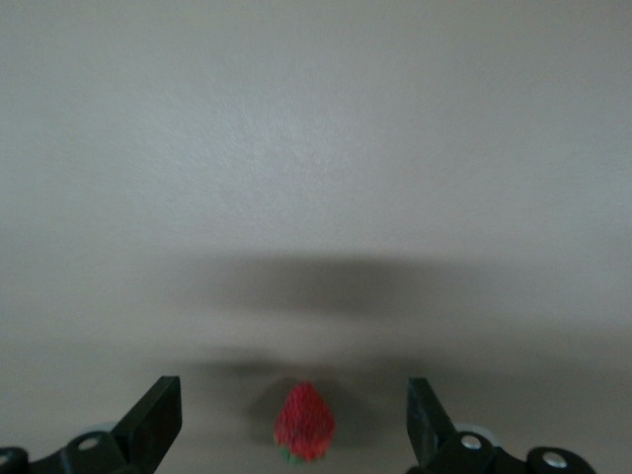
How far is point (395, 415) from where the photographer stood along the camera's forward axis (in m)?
0.226

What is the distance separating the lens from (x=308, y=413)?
0.208 meters

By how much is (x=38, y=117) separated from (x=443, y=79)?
22.3 cm

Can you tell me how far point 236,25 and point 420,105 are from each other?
109mm

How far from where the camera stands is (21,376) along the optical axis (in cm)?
21.7

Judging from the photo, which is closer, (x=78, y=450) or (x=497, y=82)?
(x=78, y=450)

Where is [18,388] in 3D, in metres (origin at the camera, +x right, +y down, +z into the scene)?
(-0.172, 0.084, 0.217)

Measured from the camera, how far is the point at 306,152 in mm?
212

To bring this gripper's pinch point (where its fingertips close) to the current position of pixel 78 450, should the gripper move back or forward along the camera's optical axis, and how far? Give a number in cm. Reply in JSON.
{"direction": "back", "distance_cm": 6.4}

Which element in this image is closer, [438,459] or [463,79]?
[438,459]

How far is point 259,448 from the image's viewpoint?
0.225 meters

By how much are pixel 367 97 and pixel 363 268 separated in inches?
3.75

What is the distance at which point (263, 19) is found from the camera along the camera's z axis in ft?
0.676

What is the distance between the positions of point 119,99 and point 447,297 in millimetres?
214

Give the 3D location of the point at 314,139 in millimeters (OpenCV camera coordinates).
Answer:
(-3, -56, 212)

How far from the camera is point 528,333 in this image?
0.739 ft

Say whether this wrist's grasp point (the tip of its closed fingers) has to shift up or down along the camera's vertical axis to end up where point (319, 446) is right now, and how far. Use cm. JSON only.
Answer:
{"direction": "down", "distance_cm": 4.7}

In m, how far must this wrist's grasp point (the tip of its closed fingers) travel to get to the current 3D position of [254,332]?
0.062

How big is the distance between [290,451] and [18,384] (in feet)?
0.526

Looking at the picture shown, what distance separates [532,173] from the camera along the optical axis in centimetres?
21.8

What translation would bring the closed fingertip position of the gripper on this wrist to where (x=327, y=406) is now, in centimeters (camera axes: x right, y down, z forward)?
(1.5, 3.4, 5.9)

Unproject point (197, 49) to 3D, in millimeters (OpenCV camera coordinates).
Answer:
(-66, -104, 206)

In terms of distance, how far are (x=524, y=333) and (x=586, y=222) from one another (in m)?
0.074

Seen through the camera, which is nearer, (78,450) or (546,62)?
(78,450)

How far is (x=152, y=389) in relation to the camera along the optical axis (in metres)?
0.136
